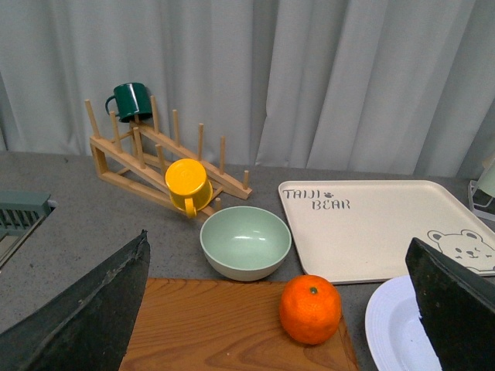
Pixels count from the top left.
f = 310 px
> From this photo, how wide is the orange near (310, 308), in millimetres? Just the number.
72
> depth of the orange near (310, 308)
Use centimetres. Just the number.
34.1
